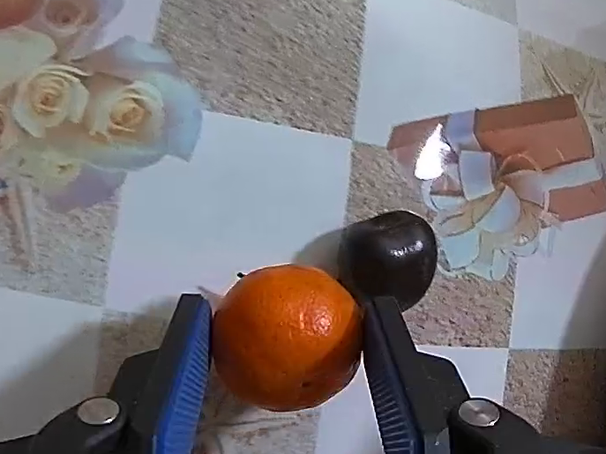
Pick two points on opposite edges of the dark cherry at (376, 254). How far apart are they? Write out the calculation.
True span: about 2.8 cm
Edge pixels: (339, 247), (437, 267)
Span in the image = sqrt((437 - 339)^2 + (267 - 247)^2) = 100 px
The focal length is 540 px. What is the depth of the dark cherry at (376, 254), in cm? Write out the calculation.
Distance = focal length * true span / span in the image = 540 * 2.8 / 100 = 15.1 cm
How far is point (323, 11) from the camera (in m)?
0.171
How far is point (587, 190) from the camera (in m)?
0.187
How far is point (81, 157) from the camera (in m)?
0.145
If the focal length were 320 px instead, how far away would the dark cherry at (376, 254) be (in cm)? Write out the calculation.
Distance = focal length * true span / span in the image = 320 * 2.8 / 100 = 9.0 cm
